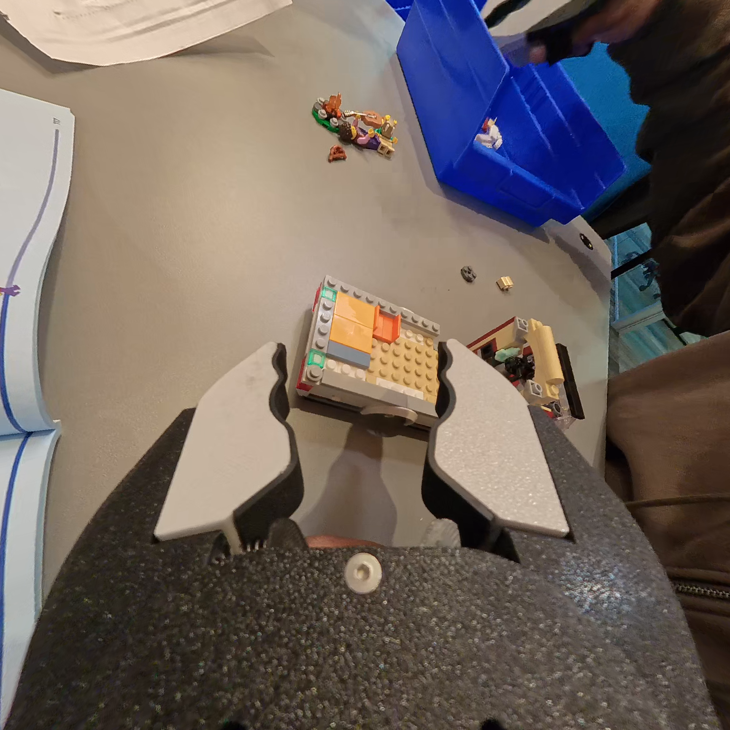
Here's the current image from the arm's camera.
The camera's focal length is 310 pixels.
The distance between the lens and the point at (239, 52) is 25.4 cm.
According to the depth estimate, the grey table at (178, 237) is 16.5 cm from the camera.
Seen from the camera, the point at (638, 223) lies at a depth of 74.4 cm.
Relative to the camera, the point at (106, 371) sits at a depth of 12.6 cm.
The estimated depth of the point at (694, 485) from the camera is 22.1 cm.
